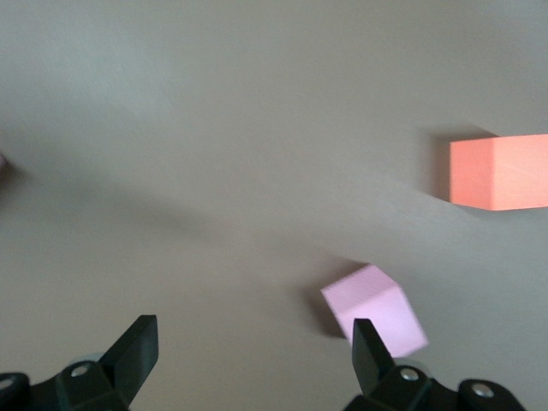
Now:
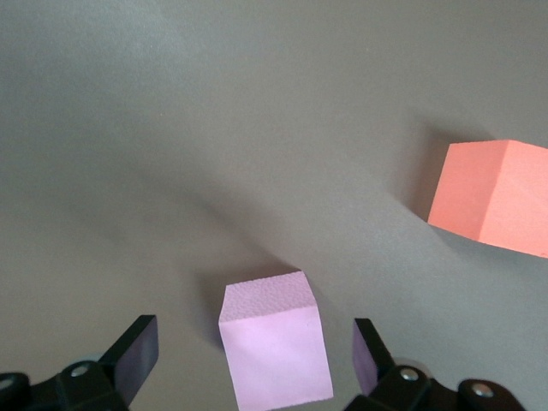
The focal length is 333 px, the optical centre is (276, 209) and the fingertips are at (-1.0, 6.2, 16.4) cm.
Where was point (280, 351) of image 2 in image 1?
[383, 323]
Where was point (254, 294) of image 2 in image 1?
[347, 290]
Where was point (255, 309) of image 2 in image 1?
[355, 299]
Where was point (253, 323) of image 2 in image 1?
[358, 309]
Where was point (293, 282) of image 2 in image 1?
[370, 274]
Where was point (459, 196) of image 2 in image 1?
[469, 181]
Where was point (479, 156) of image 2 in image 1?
[475, 150]
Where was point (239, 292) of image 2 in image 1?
[334, 292]
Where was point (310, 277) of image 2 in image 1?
[380, 267]
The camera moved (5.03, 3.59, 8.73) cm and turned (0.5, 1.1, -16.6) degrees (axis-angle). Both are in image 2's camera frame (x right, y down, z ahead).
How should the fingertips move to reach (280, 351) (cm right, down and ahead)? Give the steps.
In image 1: (383, 323)
Lens distortion: small
Without the rotation = (383, 323) rotated by (-0.5, -1.1, 16.6) degrees = (339, 351)
Disparity in x = 339 − 280 = 59 px
Pixels from centre = 339 − 276 = 63 px
Depth = (focal length × move right − pixels from centre × move ahead) ÷ disparity = (333 × 5.03 − 63 × 8.73) ÷ 59 = (1674.99 − 549.99) ÷ 59 = 1125 ÷ 59 = 19.1 cm
Right of the camera = (x − centre x) × depth ÷ focal length = (280 − 276) × 19.1 ÷ 333 = 0.2 cm
Down from the camera = (y − centre y) × depth ÷ focal length = (351 − 209) × 19.1 ÷ 333 = 8.1 cm
Offset = (right, down, depth) − fingertips = (0.2, 8.1, 19.1) − (-1.0, 6.2, 16.4) = (1.2, 1.9, 2.7) cm
Between the fingers? no
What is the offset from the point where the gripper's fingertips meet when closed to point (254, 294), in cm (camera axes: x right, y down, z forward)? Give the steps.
In image 1: (347, 290)
Lens distortion: small
Without the rotation = (347, 290) rotated by (-0.5, -1.1, 16.6) degrees = (314, 309)
Disparity in x = 314 − 254 = 60 px
Pixels from centre = 314 − 276 = 38 px
Depth = (focal length × move right − pixels from centre × move ahead) ÷ disparity = (333 × 5.03 − 38 × 8.73) ÷ 60 = (1674.99 − 331.74) ÷ 60 = 1343.25 ÷ 60 = 22.4 cm
Right of the camera = (x − centre x) × depth ÷ focal length = (254 − 276) × 22.4 ÷ 333 = -1.5 cm
Down from the camera = (y − centre y) × depth ÷ focal length = (294 − 209) × 22.4 ÷ 333 = 5.7 cm
Offset = (right, down, depth) − fingertips = (-1.5, 5.7, 22.4) − (-1.0, 6.2, 16.4) = (-0.5, -0.5, 6.0) cm
Between the fingers? no
